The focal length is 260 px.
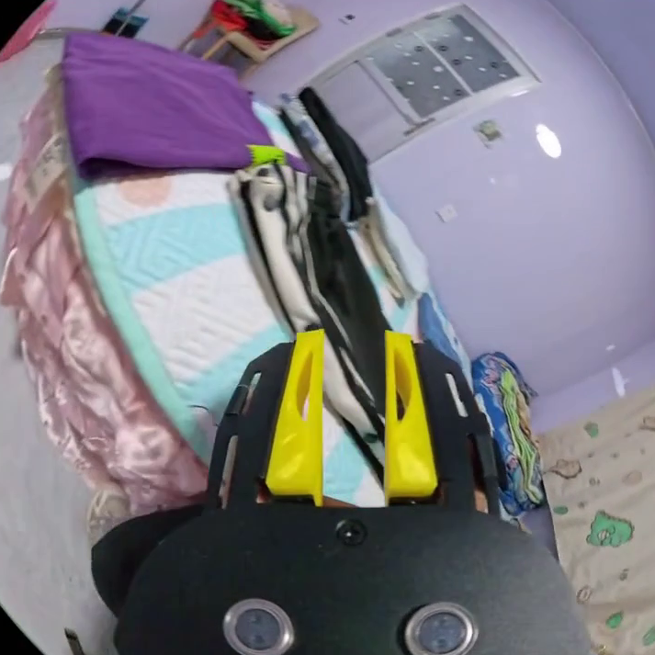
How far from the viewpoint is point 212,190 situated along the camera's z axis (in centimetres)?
27.4

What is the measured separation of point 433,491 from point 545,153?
228.7 centimetres

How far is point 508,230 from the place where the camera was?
4.928 ft

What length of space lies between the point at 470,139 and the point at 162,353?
2.134 m

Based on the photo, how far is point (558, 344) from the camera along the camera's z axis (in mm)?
1597

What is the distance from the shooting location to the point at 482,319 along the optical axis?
5.868 feet

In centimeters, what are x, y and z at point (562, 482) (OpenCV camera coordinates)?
(144.2, 98.4, 99.0)

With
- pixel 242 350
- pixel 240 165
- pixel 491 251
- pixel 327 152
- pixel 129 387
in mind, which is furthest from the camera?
pixel 491 251

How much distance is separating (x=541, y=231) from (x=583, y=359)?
121.0 cm

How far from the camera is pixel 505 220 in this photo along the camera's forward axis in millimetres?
1488

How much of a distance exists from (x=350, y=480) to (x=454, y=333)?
1.758 m

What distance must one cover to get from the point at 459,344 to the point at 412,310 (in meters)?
1.078

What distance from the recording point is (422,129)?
147.8 centimetres

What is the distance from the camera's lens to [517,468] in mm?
989

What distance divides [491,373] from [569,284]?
3.195 feet

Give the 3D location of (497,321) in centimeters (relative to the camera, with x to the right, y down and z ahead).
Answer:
(132.9, -5.7, 174.9)

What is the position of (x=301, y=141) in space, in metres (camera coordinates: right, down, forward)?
(-0.082, -0.499, 0.593)

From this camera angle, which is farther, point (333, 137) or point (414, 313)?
point (414, 313)

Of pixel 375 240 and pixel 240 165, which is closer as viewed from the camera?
pixel 240 165

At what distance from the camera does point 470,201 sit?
1.541 m

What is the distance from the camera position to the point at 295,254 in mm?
298

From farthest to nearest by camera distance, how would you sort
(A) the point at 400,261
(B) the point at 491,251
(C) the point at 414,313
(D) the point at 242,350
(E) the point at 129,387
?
1. (B) the point at 491,251
2. (C) the point at 414,313
3. (A) the point at 400,261
4. (D) the point at 242,350
5. (E) the point at 129,387

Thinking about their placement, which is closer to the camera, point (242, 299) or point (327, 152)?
point (242, 299)
